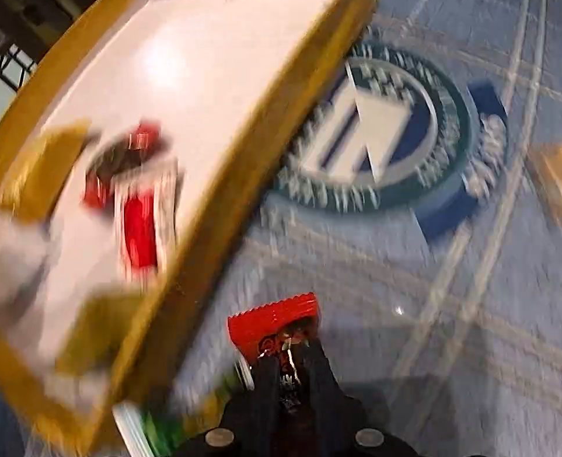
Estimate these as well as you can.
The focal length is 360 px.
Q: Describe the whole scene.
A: A tray with a white base and yellow-brown rim sits on a blue surface, holding several small wrapped packets. A dark gripper at the bottom is at a packet with a red end, near a green and white wrapper. A round printed logo is visible on the blue surface.
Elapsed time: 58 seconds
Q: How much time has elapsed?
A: 58 seconds have elapsed.
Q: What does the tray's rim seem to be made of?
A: Probably wood
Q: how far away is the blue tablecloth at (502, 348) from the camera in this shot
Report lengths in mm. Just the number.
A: 116
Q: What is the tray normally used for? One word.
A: Holding
